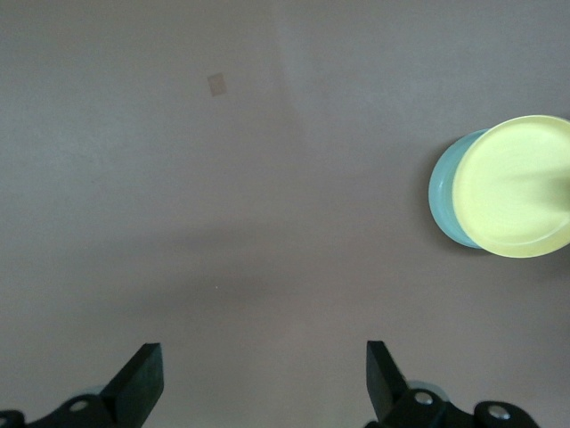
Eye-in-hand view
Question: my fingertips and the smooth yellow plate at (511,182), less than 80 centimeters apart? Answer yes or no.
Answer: yes

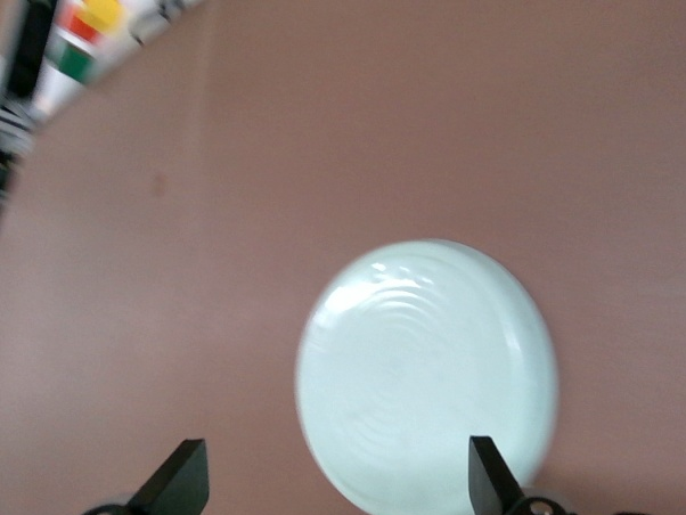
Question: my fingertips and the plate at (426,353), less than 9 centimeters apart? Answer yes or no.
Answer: no

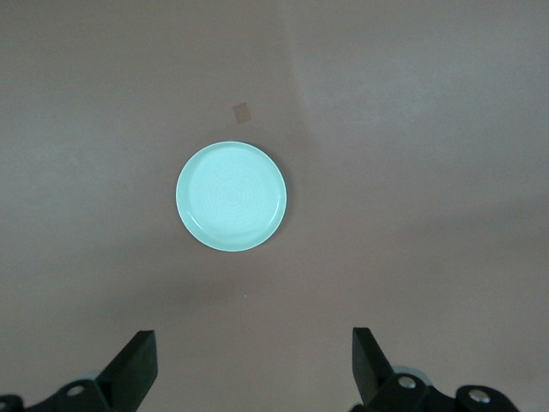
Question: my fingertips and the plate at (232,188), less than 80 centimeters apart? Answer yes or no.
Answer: yes

